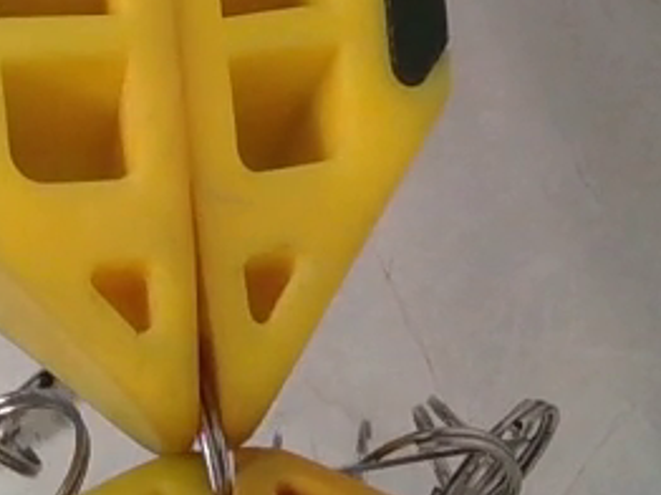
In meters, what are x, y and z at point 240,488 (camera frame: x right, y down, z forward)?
(-0.008, 0.020, 0.084)

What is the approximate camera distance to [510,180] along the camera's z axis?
372 millimetres

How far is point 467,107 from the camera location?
377 millimetres

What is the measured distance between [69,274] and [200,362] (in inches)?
0.58

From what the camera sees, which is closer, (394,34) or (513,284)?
(394,34)

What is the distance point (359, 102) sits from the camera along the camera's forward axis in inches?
3.41

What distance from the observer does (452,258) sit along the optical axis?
363 millimetres

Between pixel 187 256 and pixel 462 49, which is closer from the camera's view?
pixel 187 256

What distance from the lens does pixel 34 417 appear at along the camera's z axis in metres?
0.339

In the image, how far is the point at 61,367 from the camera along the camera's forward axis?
0.298 ft

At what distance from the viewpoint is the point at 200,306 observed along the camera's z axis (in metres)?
0.085

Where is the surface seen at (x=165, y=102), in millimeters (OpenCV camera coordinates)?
(-14, -12, 80)

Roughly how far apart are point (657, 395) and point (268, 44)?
0.999 ft

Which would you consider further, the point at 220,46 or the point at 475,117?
the point at 475,117

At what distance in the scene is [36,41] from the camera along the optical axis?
0.251 ft

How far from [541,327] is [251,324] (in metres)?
0.287

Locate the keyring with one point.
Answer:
(215, 445)

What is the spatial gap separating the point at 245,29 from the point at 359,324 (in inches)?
10.92
